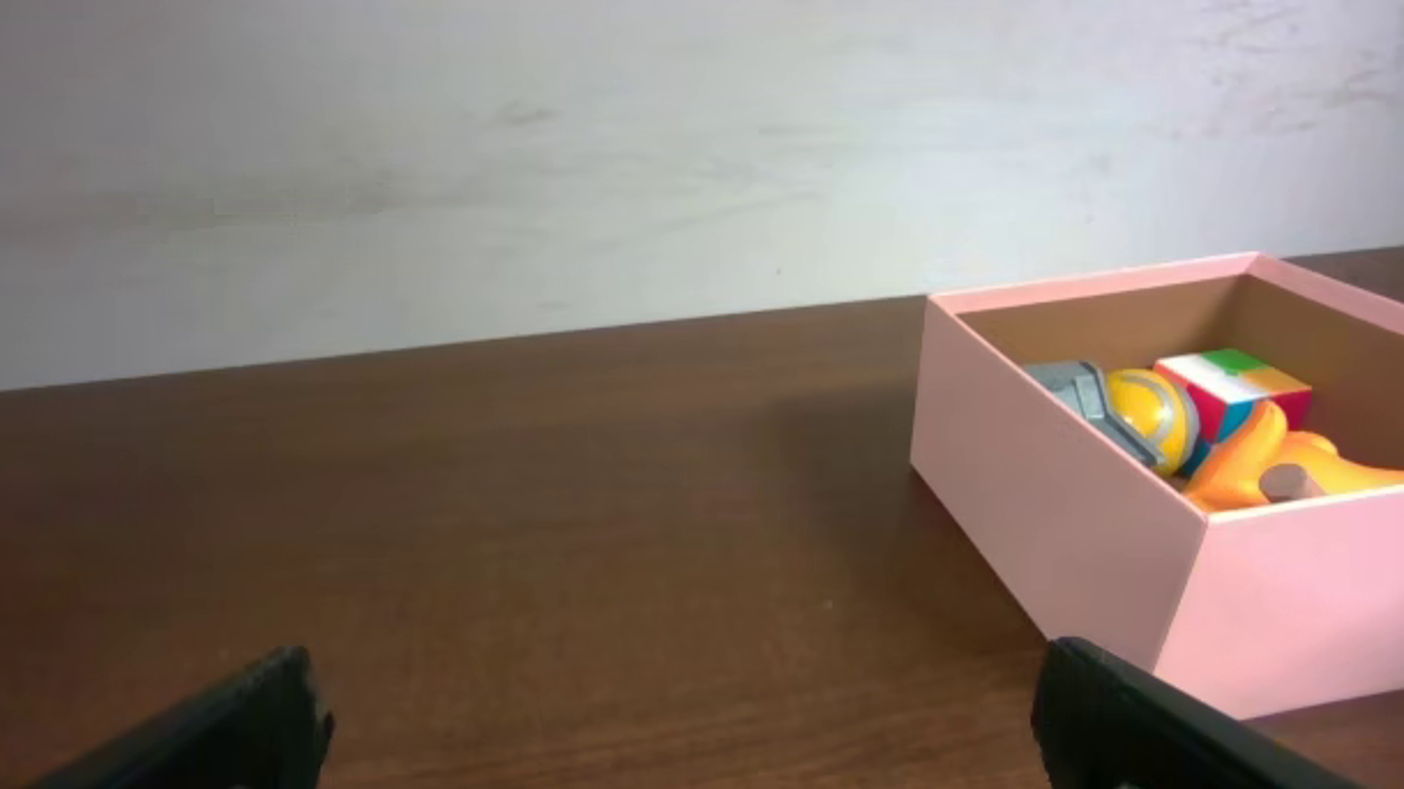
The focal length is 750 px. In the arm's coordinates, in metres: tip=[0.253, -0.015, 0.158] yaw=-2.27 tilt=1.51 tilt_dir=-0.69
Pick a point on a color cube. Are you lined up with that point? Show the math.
Color cube: at (1225, 377)
Spot straight below the gripper: below the picture
Error right in the picture ~ 0.271 m
Error up in the picture ~ 0.279 m
Picture right, in the arm's axes = (cos(yaw), sin(yaw)) = (cos(-2.27), sin(-2.27)) = (-0.644, -0.765)
Picture up, in the arm's axes = (-sin(yaw), cos(yaw)) = (0.765, -0.644)
Move = error right * picture right + error up * picture up = 0.271 * (-0.644, -0.765) + 0.279 * (0.765, -0.644) = (0.039, -0.387) m
Target = tip + move = (0.253, -0.015) + (0.039, -0.387) = (0.292, -0.402) m
Length of the move = sqrt(0.039**2 + (-0.387)**2) = 0.389 m
Lined up (within 0.02 m)? 0.389 >= 0.02, so no
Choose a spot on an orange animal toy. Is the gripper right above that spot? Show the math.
Orange animal toy: at (1262, 448)
Spot straight below the gripper: below the picture
Error right in the picture ~ 0.219 m
Error up in the picture ~ 0.180 m
Picture right, in the arm's axes = (cos(yaw), sin(yaw)) = (cos(-2.27), sin(-2.27)) = (-0.644, -0.765)
Picture up, in the arm's axes = (-sin(yaw), cos(yaw)) = (0.765, -0.644)
Move = error right * picture right + error up * picture up = 0.219 * (-0.644, -0.765) + 0.180 * (0.765, -0.644) = (-0.003, -0.283) m
Target = tip + move = (0.253, -0.015) + (-0.003, -0.283) = (0.250, -0.298) m
Length of the move = sqrt((-0.003)**2 + (-0.283)**2) = 0.283 m
Lined up (within 0.02 m)? 0.283 >= 0.02, so no
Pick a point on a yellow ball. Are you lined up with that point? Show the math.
Yellow ball: at (1149, 400)
Spot straight below the gripper: below the picture
Error right in the picture ~ 0.219 m
Error up in the picture ~ 0.254 m
Picture right, in the arm's axes = (cos(yaw), sin(yaw)) = (cos(-2.27), sin(-2.27)) = (-0.644, -0.765)
Picture up, in the arm's axes = (-sin(yaw), cos(yaw)) = (0.765, -0.644)
Move = error right * picture right + error up * picture up = 0.219 * (-0.644, -0.765) + 0.254 * (0.765, -0.644) = (0.053, -0.331) m
Target = tip + move = (0.253, -0.015) + (0.053, -0.331) = (0.306, -0.346) m
Length of the move = sqrt(0.053**2 + (-0.331)**2) = 0.335 m
Lined up (within 0.02 m)? 0.335 >= 0.02, so no
